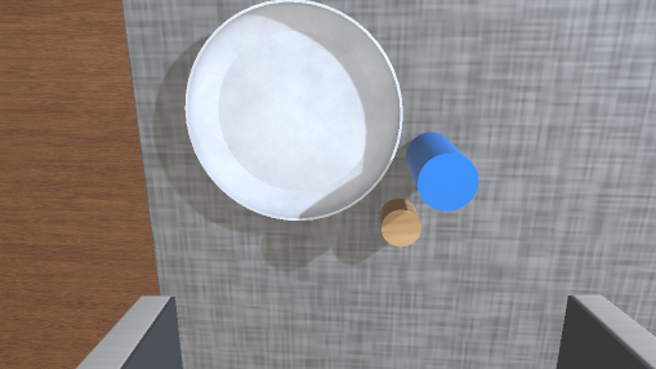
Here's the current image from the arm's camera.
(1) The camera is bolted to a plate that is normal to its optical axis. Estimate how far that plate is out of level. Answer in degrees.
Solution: 17
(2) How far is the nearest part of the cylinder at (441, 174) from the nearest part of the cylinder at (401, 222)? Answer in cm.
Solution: 2
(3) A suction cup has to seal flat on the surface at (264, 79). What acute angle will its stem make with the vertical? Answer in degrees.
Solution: 0
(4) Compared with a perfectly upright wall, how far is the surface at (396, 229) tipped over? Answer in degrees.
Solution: 90
